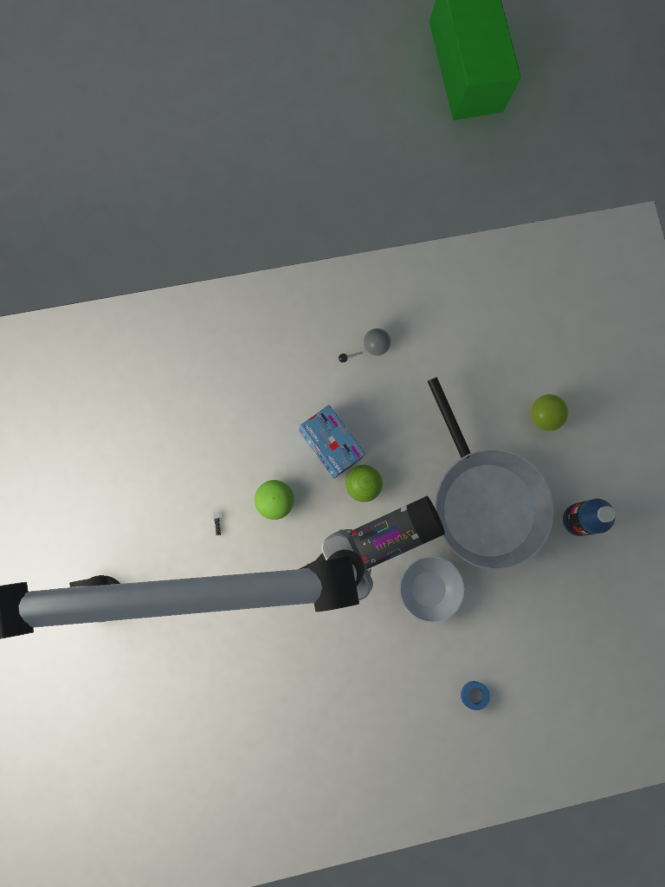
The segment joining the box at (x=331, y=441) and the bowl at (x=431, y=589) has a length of 0.36 meters.
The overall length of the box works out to 0.12 meters.
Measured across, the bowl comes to 0.13 meters.
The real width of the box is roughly 0.08 meters.
